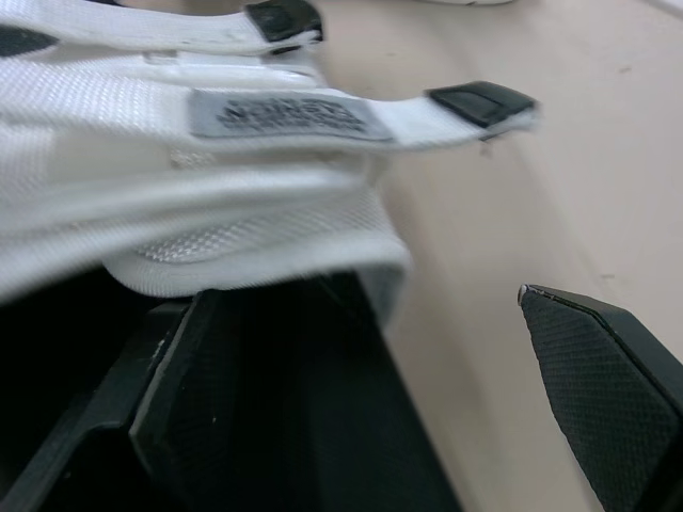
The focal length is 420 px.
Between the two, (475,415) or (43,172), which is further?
(475,415)

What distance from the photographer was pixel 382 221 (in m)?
0.09

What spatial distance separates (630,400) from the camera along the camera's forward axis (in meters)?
0.06

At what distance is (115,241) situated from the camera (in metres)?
0.07

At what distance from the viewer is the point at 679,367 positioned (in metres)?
0.06

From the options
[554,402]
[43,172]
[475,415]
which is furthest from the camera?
[475,415]

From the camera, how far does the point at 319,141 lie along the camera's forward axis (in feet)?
0.23

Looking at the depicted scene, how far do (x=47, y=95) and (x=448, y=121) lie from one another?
73 millimetres

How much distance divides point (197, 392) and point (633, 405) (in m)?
0.07

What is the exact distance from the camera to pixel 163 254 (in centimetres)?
7.0

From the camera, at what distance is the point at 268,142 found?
0.223ft

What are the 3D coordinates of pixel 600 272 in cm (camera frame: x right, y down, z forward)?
(10.3, 0.5, 16.4)

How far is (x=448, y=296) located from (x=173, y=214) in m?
0.10

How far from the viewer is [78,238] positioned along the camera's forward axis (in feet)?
0.21

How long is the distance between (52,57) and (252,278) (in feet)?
0.23

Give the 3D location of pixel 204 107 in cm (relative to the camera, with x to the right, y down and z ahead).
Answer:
(-2.3, -2.6, 7.2)

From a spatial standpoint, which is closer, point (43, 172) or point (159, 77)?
point (43, 172)

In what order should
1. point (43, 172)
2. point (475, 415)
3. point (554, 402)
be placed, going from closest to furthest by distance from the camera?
1. point (43, 172)
2. point (554, 402)
3. point (475, 415)

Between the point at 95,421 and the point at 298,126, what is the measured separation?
0.05 metres

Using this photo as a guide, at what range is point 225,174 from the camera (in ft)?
0.22

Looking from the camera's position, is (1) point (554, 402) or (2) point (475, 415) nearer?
(1) point (554, 402)

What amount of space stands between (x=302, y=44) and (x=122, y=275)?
9.3 cm

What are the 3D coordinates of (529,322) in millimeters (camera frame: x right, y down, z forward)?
(44, 15, 97)
